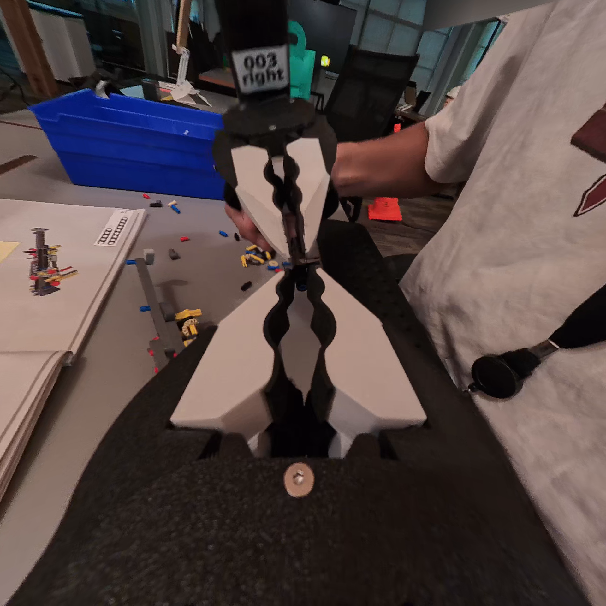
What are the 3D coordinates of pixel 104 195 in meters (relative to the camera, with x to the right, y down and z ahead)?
(-0.321, -0.174, 0.411)

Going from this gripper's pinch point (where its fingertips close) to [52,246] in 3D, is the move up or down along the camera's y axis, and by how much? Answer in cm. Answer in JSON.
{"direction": "up", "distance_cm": 5.3}

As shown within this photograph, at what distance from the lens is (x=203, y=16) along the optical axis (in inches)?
194.35

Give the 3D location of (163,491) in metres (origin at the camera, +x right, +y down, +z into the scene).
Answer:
(-0.026, 0.035, 0.048)

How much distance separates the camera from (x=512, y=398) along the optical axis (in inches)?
7.31

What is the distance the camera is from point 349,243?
41.1 cm

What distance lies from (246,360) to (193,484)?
3.6 centimetres

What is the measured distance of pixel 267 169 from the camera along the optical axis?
174 millimetres

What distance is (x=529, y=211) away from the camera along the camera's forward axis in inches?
7.23

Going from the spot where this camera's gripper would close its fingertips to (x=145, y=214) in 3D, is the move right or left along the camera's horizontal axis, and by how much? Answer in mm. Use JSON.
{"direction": "left", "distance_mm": 242}

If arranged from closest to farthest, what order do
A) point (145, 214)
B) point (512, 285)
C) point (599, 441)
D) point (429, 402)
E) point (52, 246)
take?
point (429, 402) < point (599, 441) < point (512, 285) < point (52, 246) < point (145, 214)

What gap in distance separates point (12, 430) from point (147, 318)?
11.9cm

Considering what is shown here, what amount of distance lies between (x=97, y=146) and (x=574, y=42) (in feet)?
1.777

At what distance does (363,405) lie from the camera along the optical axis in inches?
2.66

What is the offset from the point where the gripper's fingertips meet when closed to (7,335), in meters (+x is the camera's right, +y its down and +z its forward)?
(-0.247, 0.041, 0.060)

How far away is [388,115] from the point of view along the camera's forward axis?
101.8 centimetres

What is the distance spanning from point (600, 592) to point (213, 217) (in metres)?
0.521

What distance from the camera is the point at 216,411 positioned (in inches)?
2.60

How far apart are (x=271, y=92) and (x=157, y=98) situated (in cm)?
110.8

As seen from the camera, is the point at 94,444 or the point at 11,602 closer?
the point at 11,602

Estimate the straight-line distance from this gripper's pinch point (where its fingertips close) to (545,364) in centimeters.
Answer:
17.1

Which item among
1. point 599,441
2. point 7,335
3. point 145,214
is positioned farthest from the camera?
point 145,214

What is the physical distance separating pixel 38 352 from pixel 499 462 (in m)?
0.288

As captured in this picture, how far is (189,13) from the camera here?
3.629 feet

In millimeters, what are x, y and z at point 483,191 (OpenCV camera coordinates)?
(164, -102, 232)

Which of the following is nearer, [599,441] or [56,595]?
[56,595]

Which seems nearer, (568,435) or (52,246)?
(568,435)
